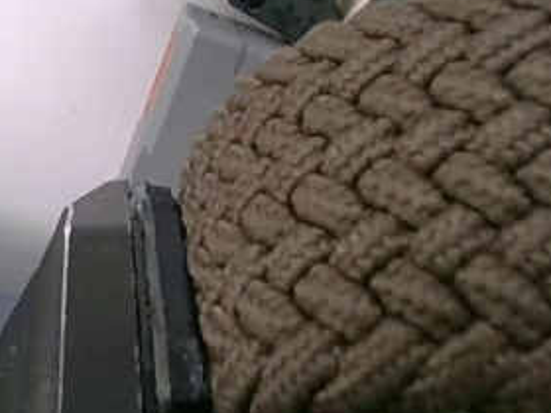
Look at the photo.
<question>Find the depth of the belt seen at (494, 211).
A) 2.4 inches
B) 5.3 inches</question>
<answer>A) 2.4 inches</answer>
<question>how far away is the spot at (107, 34) from the camera in this shot
A) 30.1 inches
B) 21.0 inches</question>
<answer>A) 30.1 inches</answer>
<question>The spot at (294, 115) is how far from the camera?
A) 28.3 inches
B) 2.7 inches
C) 5.9 inches
D) 12.9 inches</question>
<answer>B) 2.7 inches</answer>
<question>Tell me if the spot at (357, 58) is beyond 6 inches from the camera.
A) Yes
B) No</question>
<answer>B) No</answer>
<question>The spot at (321, 266) is how far from the camera?
A) 4.4 inches
B) 2.4 inches</question>
<answer>B) 2.4 inches</answer>
<question>What distance separates the spot at (431, 107) from the camera?
A) 2.5 inches
B) 1.3 inches
C) 5.1 inches</question>
<answer>A) 2.5 inches</answer>
<question>Next, the distance between the belt seen at (494, 211) and the spot at (309, 83).</question>
<answer>0.7 inches</answer>
